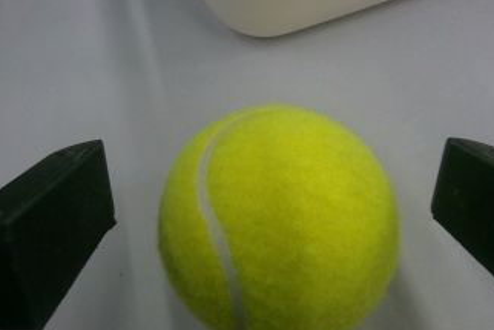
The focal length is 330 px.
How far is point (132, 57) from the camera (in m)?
0.177
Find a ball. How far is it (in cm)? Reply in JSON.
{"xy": [276, 220], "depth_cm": 7.0}
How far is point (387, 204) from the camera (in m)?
0.084
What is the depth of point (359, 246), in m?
0.074
